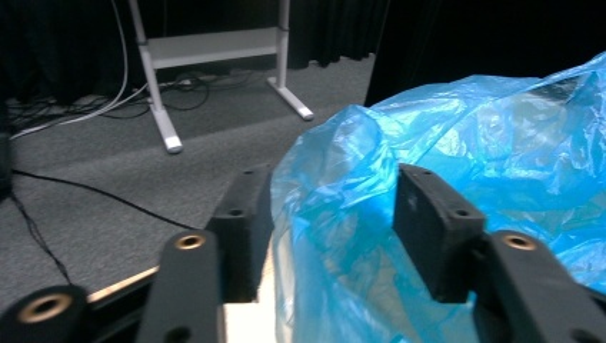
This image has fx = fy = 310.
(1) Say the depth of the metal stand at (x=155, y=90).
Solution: Somewhere near 157 cm.
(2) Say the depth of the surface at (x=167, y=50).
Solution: Somewhere near 154 cm.
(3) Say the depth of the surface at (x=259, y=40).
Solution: Somewhere near 177 cm.
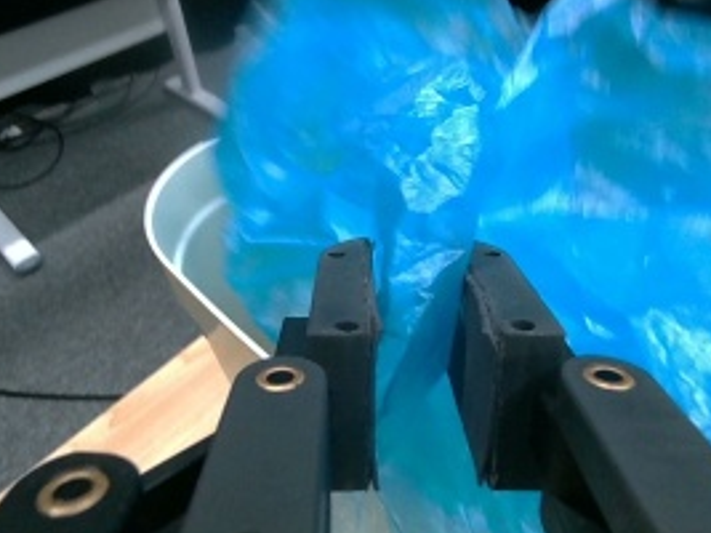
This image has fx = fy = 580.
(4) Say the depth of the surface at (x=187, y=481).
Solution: Somewhere near 6 cm.
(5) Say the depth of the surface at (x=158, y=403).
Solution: Somewhere near 46 cm.
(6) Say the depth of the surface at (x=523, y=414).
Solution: Somewhere near 8 cm.
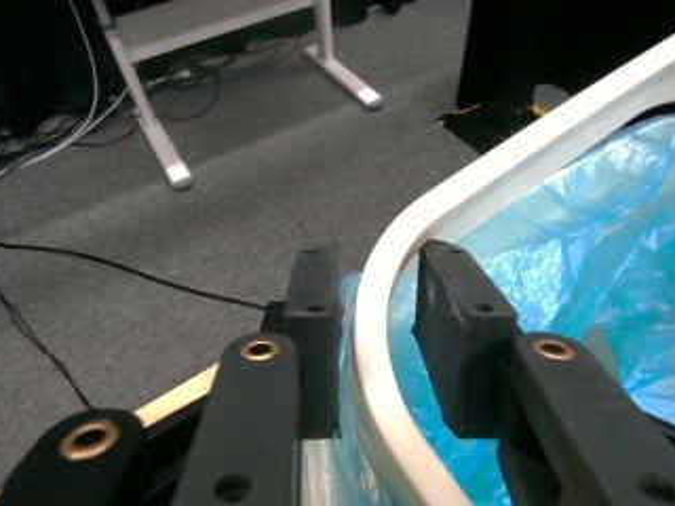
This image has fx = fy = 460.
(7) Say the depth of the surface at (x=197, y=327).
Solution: Somewhere near 116 cm.
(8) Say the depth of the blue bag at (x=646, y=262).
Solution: Somewhere near 16 cm.
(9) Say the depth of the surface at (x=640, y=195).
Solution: Somewhere near 15 cm.
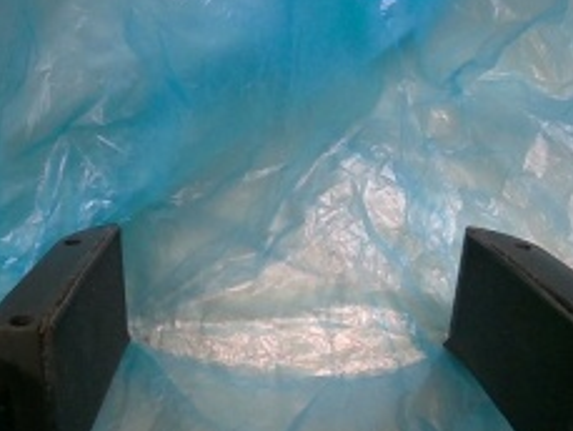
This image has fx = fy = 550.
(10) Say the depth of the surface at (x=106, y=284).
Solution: Somewhere near 8 cm.
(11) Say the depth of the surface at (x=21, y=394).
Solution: Somewhere near 6 cm.
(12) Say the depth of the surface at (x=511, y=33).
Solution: Somewhere near 16 cm.
